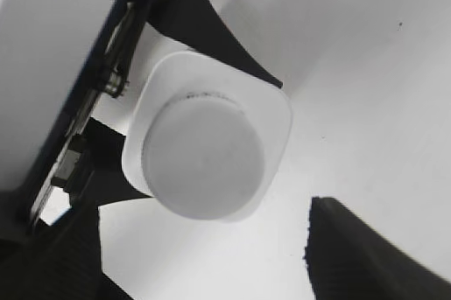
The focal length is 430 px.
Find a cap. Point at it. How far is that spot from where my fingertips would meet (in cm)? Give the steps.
Where the fingertips would meet: pixel (205, 230), depth ~ 12.1 cm
Cap: pixel (202, 156), depth ~ 14.1 cm
Ahead = object depth - fingertip depth = 14.1 - 12.1 = 2.0 cm
Right of the fingertips ~ -0.1 cm
Down from the fingertips ~ -2.0 cm
Total distance = sqrt(ahead**2 + right**2 + down**2) = sqrt(2.0**2 + (-0.1)**2 + (-2.0)**2) = 2.8 cm
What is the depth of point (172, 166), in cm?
14.2
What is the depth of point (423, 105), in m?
0.246
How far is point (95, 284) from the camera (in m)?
0.115
